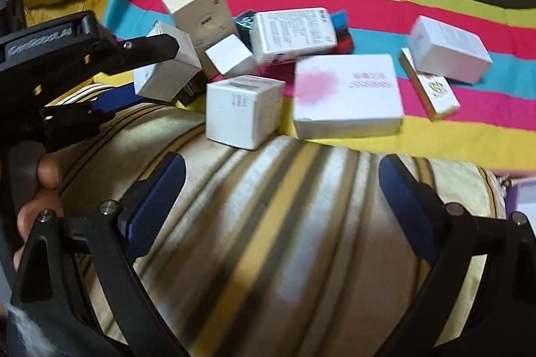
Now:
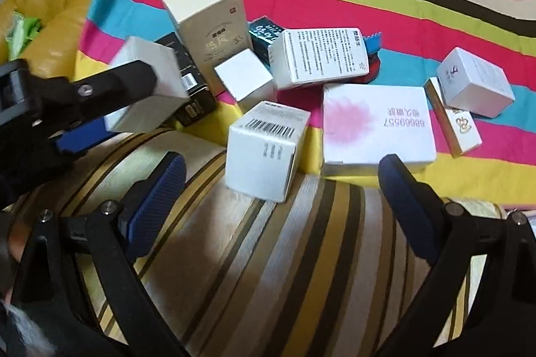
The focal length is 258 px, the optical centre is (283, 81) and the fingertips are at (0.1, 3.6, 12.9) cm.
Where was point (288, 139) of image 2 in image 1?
[252, 91]
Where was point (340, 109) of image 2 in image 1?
[310, 76]
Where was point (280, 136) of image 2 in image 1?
[245, 89]
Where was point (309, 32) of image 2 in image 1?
[278, 13]
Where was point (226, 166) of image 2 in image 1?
[206, 121]
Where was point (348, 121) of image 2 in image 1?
[316, 85]
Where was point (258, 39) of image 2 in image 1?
[244, 27]
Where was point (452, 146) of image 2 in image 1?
[428, 110]
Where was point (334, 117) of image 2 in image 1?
[304, 83]
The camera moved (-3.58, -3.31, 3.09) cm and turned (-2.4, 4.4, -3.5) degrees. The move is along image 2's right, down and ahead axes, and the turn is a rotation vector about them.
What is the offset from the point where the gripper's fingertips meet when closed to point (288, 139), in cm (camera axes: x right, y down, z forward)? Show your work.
In image 1: (252, 91)
Lens distortion: small
Without the rotation = (252, 91) rotated by (2.4, -4.4, 3.5) degrees = (231, 78)
Shift in y = 78 - 139 = -61 px
Pixels from centre = 78 - 81 = -3 px
Depth = (focal length × move down - pixels from centre × move ahead) / shift = (258 × (-3.31) - (-3) × 3.09) / (-61) = (-853.98 - (-9.27)) / (-61) = -844.71 / (-61) = 13.8 cm
Right of the camera = (x - centre x) × depth / focal length = (288 - 283) × 13.8 / 258 = 0.3 cm
Down from the camera = (y - centre y) × depth / focal length = (139 - 81) × 13.8 / 258 = 3.1 cm
From the fingertips = (right, down, depth) - fingertips = (0.3, 3.1, 13.8) - (0.1, 3.6, 12.9) = (0.2, -0.5, 0.9) cm
Between the fingers? maybe
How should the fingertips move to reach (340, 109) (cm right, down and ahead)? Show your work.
In image 1: (310, 76)
Lens distortion: small
Without the rotation = (310, 76) rotated by (2.4, -4.4, 3.5) degrees = (291, 66)
Shift in x = 291 - 340 = -49 px
Pixels from centre = 291 - 283 = 8 px
Depth = (focal length × move right - pixels from centre × move ahead) / shift = (258 × (-3.58) - 8 × 3.09) / (-49) = (-923.64 - 24.72) / (-49) = -948.36 / (-49) = 19.4 cm
Right of the camera = (x - centre x) × depth / focal length = (340 - 283) × 19.4 / 258 = 4.3 cm
Down from the camera = (y - centre y) × depth / focal length = (109 - 81) × 19.4 / 258 = 2.1 cm
From the fingertips = (right, down, depth) - fingertips = (4.3, 2.1, 19.4) - (0.1, 3.6, 12.9) = (4.2, -1.5, 6.5) cm
Between the fingers? no
